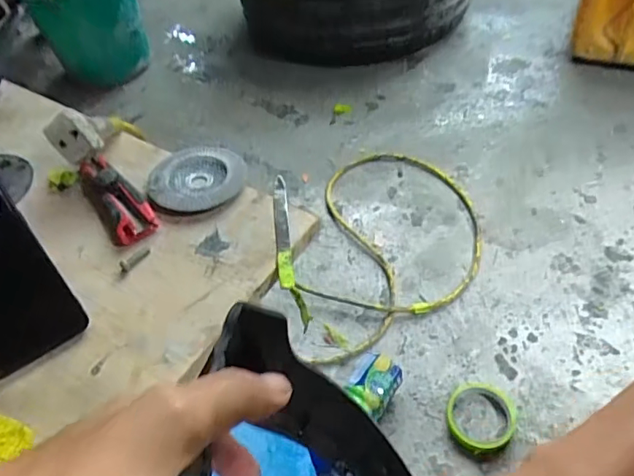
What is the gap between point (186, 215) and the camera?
0.49 m

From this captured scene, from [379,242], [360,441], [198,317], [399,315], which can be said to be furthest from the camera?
[379,242]

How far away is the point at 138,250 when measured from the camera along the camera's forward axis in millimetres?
459

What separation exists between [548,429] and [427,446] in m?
0.16

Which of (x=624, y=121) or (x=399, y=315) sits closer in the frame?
(x=399, y=315)

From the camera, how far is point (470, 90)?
1.18 metres

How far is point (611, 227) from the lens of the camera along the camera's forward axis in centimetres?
89.6

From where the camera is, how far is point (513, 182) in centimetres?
99.4

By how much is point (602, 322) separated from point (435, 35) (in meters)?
0.84

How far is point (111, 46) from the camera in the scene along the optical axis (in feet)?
4.16

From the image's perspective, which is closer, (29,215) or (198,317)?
(198,317)

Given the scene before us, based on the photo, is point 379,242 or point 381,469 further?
point 379,242

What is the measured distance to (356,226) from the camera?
0.96 metres

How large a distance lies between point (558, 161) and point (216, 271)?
81.5cm

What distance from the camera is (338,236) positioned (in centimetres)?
94.8

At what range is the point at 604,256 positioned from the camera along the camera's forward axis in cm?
85.5

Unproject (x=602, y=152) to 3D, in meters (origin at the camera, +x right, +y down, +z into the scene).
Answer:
(0.562, -0.168, 1.005)

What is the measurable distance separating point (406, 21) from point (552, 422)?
930 mm

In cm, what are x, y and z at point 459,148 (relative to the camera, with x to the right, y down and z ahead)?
(29.6, -18.6, 106.9)

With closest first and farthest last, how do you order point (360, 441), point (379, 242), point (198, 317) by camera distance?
point (360, 441) < point (198, 317) < point (379, 242)

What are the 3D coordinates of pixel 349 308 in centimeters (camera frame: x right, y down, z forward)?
(5.3, 11.5, 84.8)

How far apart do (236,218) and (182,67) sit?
1064 mm

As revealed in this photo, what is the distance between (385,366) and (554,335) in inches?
10.86
